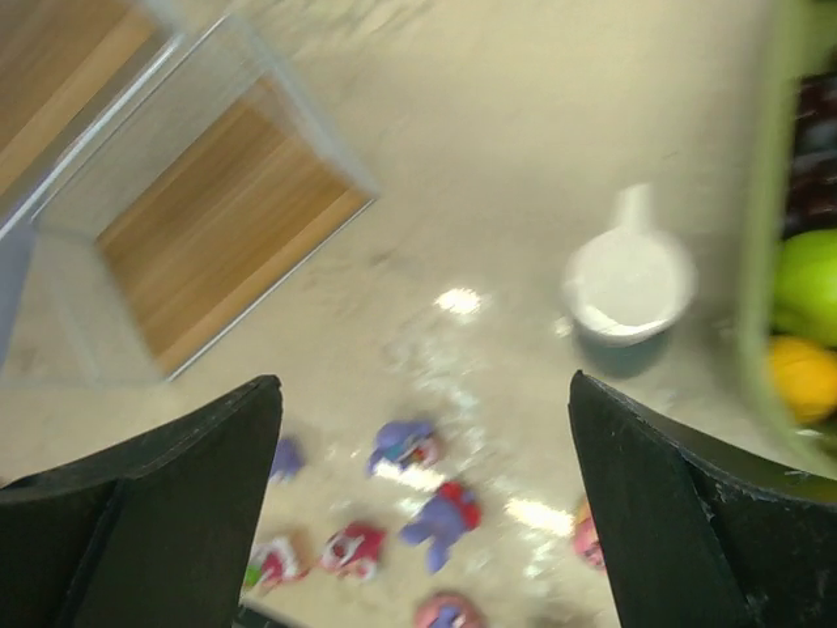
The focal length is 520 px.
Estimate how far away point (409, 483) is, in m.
0.452
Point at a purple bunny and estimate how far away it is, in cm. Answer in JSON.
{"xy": [451, 513], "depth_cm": 39.5}
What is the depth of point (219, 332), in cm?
52.3
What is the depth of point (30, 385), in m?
0.608
